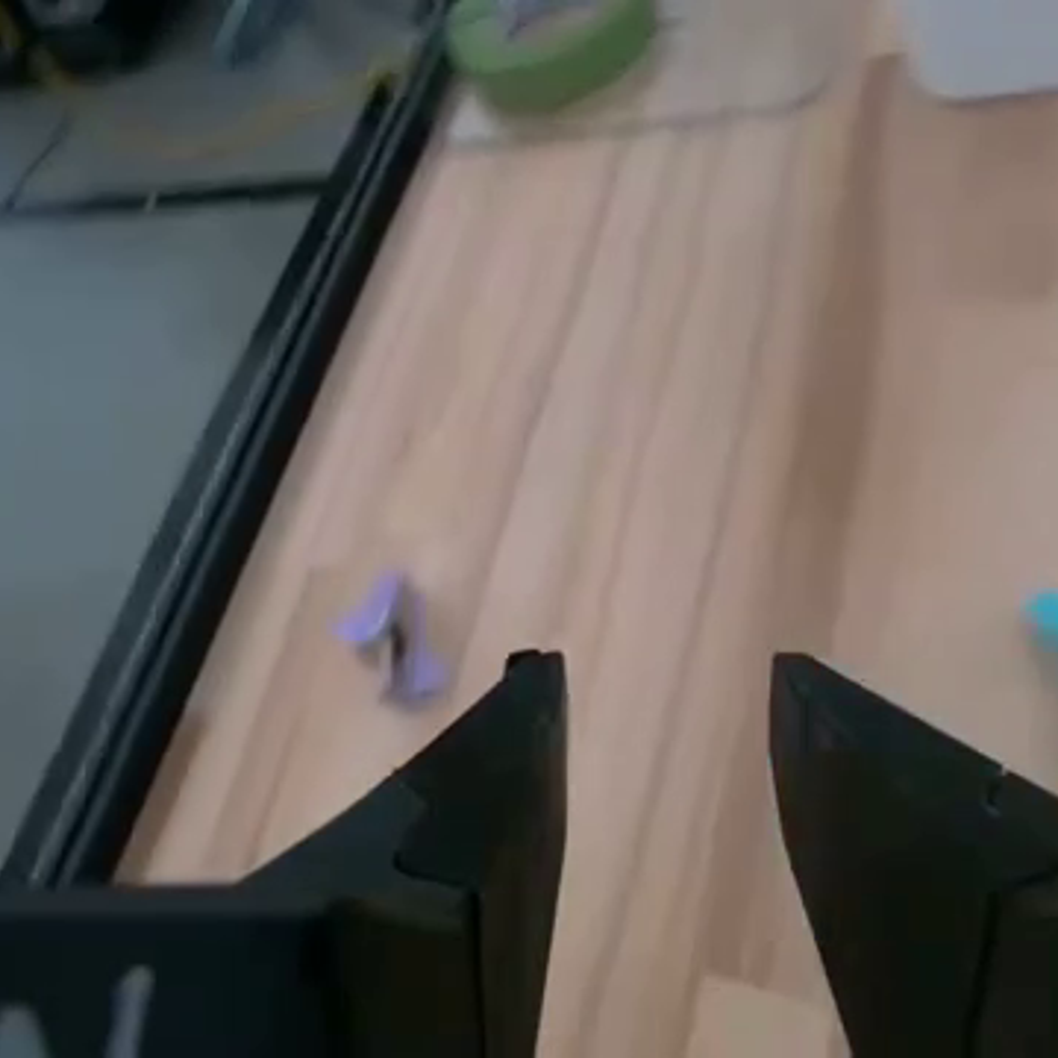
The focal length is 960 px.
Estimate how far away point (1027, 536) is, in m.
0.330
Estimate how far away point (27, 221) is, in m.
2.454
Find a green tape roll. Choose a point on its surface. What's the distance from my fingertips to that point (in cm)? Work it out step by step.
Where the fingertips would meet: pixel (674, 705), depth ≈ 11.0 cm
Green tape roll: pixel (551, 63), depth ≈ 51.1 cm
Ahead = object depth - fingertip depth = 51.1 - 11.0 = 40.1 cm
Right of the fingertips ≈ -2.9 cm
Down from the fingertips ≈ -27.6 cm
Total distance = sqrt(ahead^2 + right^2 + down^2) = sqrt(40.1^2 + (-2.9)^2 + (-27.6)^2) = 48.8 cm
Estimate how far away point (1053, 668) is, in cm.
30.7
